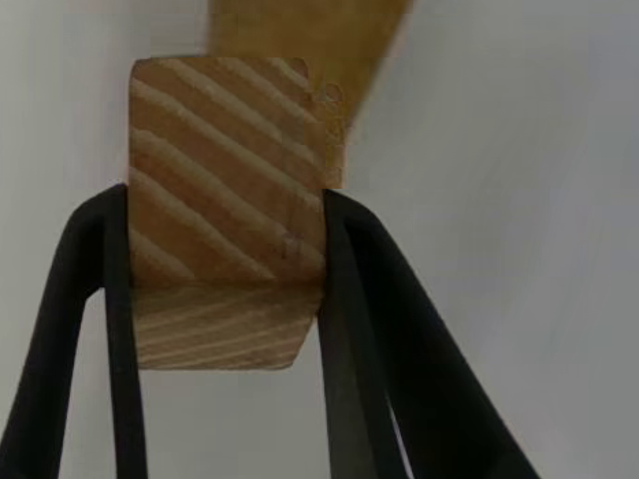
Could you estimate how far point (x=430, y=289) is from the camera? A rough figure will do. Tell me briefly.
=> It's roughly 9 inches from the lens.
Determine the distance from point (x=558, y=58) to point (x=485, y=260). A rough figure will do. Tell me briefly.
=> About 2 inches, straight-line.
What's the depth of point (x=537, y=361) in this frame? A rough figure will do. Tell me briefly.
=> Estimated at 10 inches.
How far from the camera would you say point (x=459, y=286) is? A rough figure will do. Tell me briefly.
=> Estimated at 9 inches.
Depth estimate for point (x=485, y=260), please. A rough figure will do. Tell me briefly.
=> The camera is 9 inches from point (x=485, y=260).
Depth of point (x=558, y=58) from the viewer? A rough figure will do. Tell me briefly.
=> Approximately 8 inches.
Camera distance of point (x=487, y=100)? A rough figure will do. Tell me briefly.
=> 8 inches or so.
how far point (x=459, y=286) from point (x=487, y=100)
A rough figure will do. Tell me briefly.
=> Somewhere around 2 inches.
